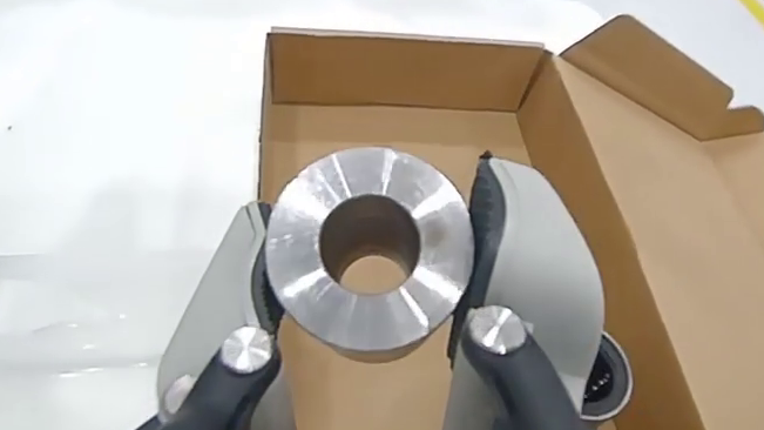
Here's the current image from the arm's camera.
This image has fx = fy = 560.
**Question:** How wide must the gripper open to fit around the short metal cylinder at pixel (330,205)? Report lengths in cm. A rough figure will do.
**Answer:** 4 centimetres.

